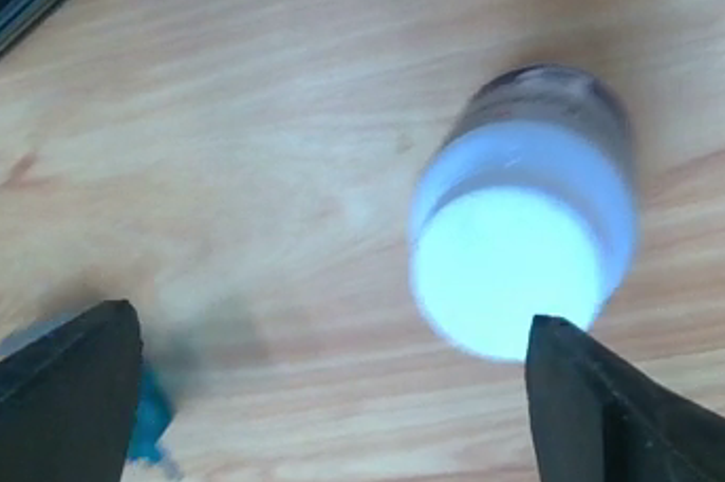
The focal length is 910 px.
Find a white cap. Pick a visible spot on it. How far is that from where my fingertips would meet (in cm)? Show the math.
Where the fingertips would meet: at (328, 325), depth ≈ 14.9 cm
White cap: at (508, 252), depth ≈ 18.0 cm
Forward = object depth - fingertip depth = 18.0 - 14.9 = 3.1 cm
Right of the fingertips ≈ 3.4 cm
Down from the fingertips ≈ -1.1 cm
Straight-line distance = sqrt(forward^2 + right^2 + down^2) = sqrt(3.1^2 + 3.4^2 + (-1.1)^2) = 4.7 cm
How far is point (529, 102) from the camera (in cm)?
21.0
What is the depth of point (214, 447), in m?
0.334
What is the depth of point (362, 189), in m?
0.280
